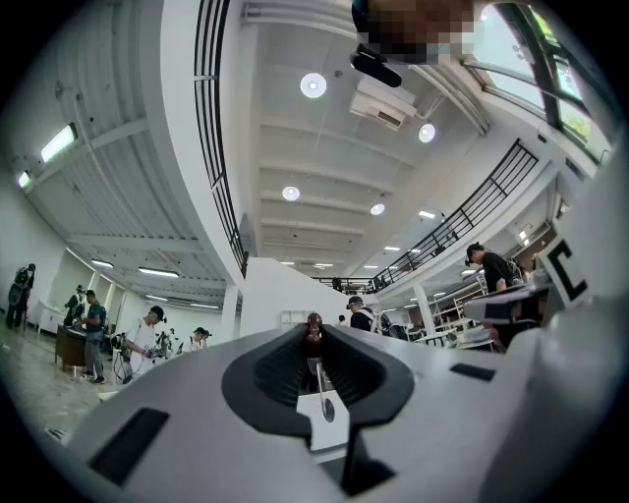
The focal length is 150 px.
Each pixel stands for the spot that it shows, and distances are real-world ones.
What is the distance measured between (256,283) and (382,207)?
5175 millimetres

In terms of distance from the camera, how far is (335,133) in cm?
398.7

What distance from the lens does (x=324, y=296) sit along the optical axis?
481.0 cm

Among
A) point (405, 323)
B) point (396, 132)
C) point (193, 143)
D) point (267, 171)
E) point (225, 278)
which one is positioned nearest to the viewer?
point (193, 143)

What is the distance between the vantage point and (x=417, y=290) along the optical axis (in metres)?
4.862

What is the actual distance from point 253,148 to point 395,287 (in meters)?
7.315

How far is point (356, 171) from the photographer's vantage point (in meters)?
5.274

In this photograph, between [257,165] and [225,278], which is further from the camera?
[257,165]

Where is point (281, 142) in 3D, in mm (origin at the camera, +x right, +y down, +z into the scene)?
(-1035, -3528, 4190)

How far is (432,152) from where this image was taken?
13.701 ft

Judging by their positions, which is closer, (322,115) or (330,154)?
(322,115)

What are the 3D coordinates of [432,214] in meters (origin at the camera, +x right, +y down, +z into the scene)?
(6.170, -1.872, 6.384)

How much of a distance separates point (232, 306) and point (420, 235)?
32.105 ft

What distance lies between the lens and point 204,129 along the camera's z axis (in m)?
1.389

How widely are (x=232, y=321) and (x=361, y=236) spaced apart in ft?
25.910

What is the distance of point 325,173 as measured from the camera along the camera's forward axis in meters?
5.128

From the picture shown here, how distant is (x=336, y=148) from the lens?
14.780 ft

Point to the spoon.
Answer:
(313, 334)
